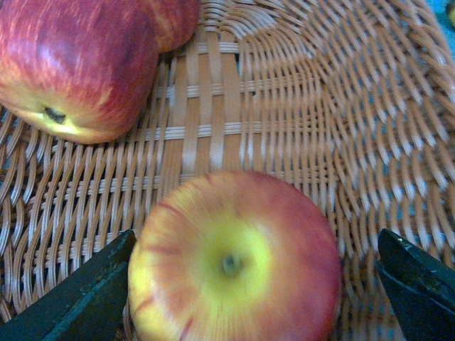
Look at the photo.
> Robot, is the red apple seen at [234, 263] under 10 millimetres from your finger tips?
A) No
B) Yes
A) No
